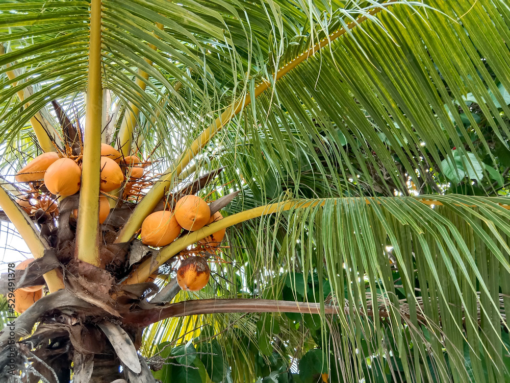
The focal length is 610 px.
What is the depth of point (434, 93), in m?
2.560
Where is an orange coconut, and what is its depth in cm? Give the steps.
Position in the image: (36, 167)
Opposite edges: (18, 181), (57, 153)
Apparent size = √((57 − 18)² + (181 − 153)²) = 48 px
True size ≈ 21.4 cm
Distance = focal length × true size ÷ apparent size = 610 × 21.4 ÷ 48 = 272.0 cm
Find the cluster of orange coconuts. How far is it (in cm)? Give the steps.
Position in the image: (71, 175)
Opposite edges: (16, 179), (143, 171)
Apparent size = √((143 − 16)² + (179 − 171)²) = 127 px
True size ≈ 55.9 cm
Distance = focal length × true size ÷ apparent size = 610 × 55.9 ÷ 127 = 268.5 cm
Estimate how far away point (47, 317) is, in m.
2.601
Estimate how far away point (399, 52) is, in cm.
255.5
